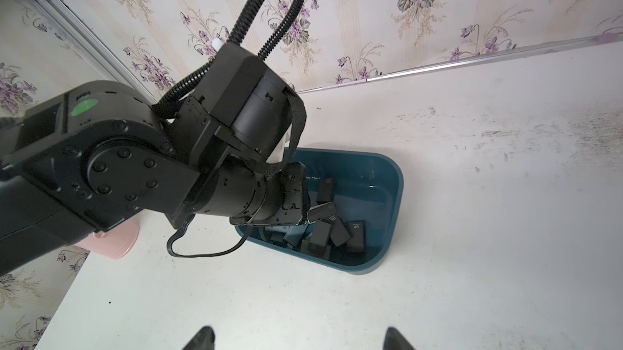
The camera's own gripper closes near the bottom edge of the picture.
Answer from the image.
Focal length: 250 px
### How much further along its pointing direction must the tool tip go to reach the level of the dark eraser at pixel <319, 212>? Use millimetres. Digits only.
264

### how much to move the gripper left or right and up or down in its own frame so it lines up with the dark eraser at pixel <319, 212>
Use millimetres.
right by 36; down by 93

